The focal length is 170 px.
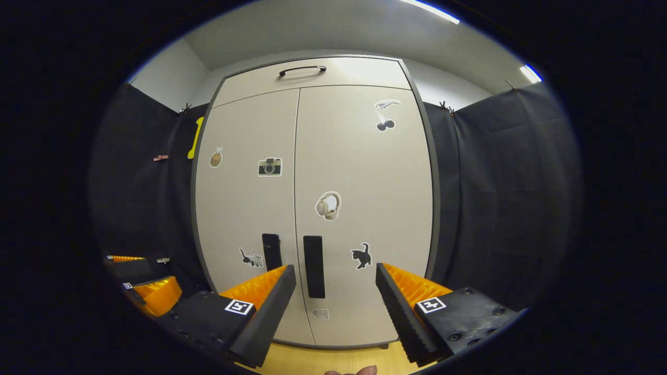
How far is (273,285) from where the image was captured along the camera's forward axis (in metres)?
0.105

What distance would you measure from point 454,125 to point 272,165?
1.251m

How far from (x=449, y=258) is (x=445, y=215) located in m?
0.359

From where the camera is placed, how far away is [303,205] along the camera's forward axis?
0.929ft

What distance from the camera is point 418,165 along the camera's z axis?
280 mm

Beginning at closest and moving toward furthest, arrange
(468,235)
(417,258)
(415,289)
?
(415,289), (417,258), (468,235)

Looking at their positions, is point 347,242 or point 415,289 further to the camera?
point 347,242

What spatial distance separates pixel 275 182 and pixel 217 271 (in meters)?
0.287

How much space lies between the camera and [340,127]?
11.46 inches

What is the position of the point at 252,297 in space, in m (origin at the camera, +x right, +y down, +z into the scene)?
(-0.056, 0.082, 0.082)

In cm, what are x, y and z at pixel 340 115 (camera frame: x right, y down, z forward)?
(1.2, -16.8, 29.3)

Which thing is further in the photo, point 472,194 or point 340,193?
point 472,194

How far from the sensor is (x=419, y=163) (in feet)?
0.920

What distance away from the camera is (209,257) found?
27.9cm

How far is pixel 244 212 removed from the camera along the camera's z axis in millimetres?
284

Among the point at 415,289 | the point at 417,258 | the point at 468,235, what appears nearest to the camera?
the point at 415,289

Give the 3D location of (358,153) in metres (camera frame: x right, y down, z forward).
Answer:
(0.042, -0.077, 0.286)

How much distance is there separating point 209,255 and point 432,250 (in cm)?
47.9

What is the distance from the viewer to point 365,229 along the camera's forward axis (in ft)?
0.910

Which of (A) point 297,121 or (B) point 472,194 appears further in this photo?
(B) point 472,194

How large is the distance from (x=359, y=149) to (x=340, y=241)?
0.188 m

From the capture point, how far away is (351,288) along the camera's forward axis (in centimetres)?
27.4

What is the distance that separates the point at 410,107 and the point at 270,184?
1.111 feet
